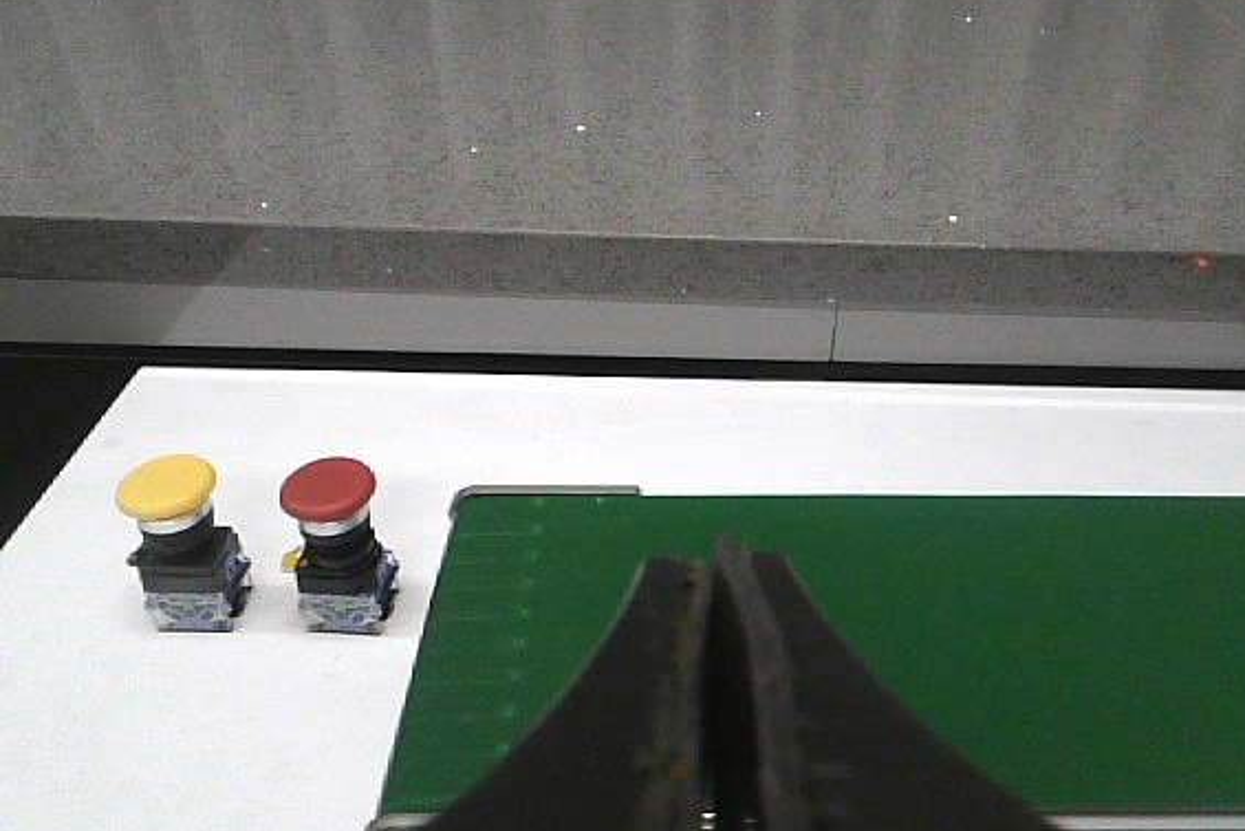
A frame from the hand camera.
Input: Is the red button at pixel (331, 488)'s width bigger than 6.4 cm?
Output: no
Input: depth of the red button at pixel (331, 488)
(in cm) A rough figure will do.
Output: The depth is 45 cm.
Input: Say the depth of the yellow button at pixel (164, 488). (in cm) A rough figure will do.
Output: It's 45 cm away.
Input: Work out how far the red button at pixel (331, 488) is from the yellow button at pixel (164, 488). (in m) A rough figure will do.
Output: 0.07 m
